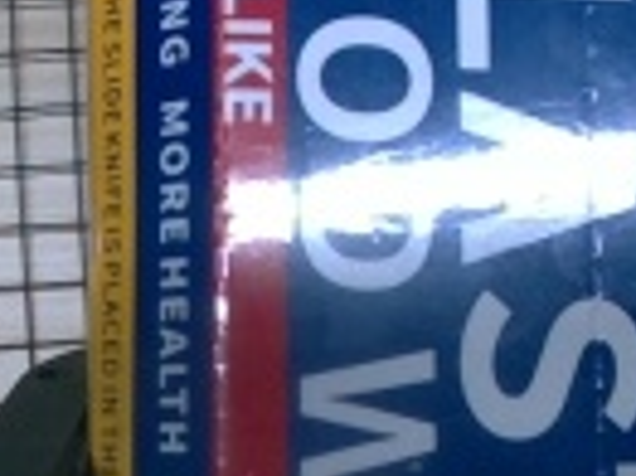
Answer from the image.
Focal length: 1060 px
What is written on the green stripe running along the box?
The stripe is red, reading "LIKE".
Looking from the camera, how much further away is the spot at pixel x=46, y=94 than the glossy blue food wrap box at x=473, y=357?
about 161 mm
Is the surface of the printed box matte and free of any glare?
No, a bright reflection crosses its glossy surface.
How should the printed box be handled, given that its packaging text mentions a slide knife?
Keep fingers clear of any blade.
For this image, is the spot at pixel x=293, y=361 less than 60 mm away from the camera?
no
